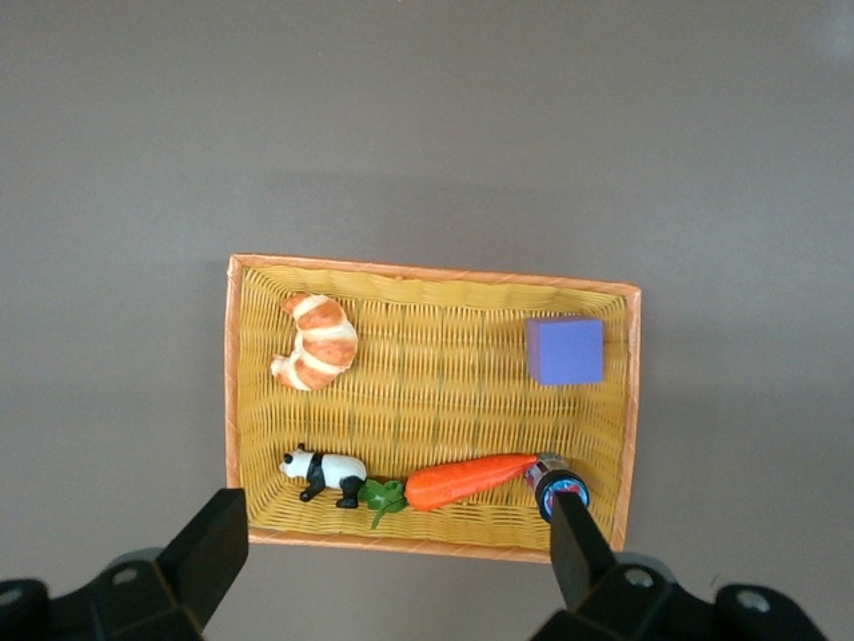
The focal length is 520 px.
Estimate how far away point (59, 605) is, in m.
0.102
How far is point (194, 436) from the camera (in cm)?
56.6
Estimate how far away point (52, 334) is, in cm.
55.5
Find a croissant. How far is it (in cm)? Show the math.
Location: (324, 346)
Opposite edges: (308, 390), (324, 295)
Apparent size = √((324 − 308)² + (390 − 295)²) = 96 px
True size ≈ 9.6 cm
Depth = focal length × true size / apparent size = 520 × 9.6 / 96 = 52.0 cm
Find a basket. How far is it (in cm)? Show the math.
Location: (437, 387)
Opposite edges: (226, 395), (635, 424)
Apparent size = √((635 − 226)² + (424 − 395)²) = 410 px
True size ≈ 39.6 cm
Depth = focal length × true size / apparent size = 520 × 39.6 / 410 = 50.2 cm
